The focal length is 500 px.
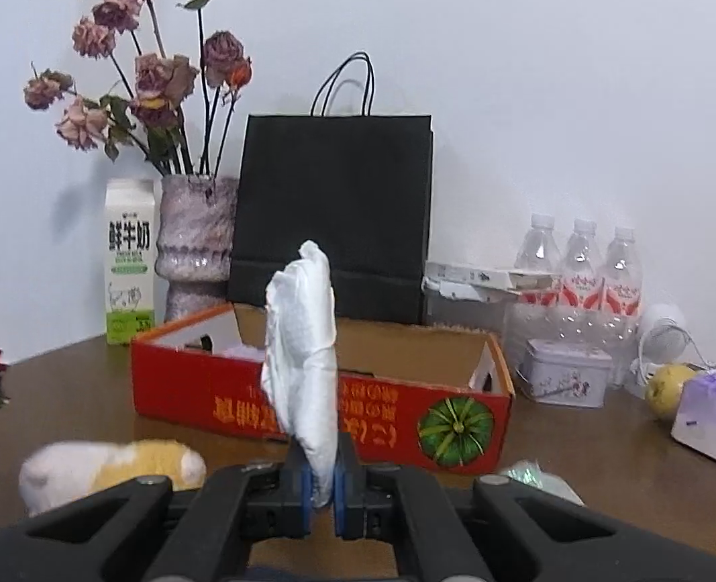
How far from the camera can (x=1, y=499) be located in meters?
0.242

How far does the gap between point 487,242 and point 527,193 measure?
0.091m

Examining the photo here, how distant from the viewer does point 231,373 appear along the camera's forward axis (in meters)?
0.387

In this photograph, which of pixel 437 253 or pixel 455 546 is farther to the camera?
pixel 437 253

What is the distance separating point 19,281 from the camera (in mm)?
866

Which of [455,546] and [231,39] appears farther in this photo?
[231,39]

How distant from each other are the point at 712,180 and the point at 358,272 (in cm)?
55.4

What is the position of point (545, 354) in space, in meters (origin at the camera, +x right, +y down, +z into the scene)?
(0.220, 0.071, 0.550)

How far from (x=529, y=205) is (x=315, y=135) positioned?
0.307 m

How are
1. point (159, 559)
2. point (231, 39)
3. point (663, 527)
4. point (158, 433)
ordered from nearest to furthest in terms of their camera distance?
1. point (159, 559)
2. point (663, 527)
3. point (158, 433)
4. point (231, 39)

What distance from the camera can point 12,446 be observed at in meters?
0.312

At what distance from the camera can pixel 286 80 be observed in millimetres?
714

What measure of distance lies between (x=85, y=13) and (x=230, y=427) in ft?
2.900

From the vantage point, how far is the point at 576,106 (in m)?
0.634

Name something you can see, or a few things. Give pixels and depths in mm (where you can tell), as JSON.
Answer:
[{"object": "tin", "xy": [567, 381], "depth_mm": 547}, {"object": "crumpled white tissue", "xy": [302, 350]}]

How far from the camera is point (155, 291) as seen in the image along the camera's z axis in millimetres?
696

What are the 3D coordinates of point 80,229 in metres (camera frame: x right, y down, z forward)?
(-0.509, -0.121, 0.819)

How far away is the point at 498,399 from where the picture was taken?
0.352 m
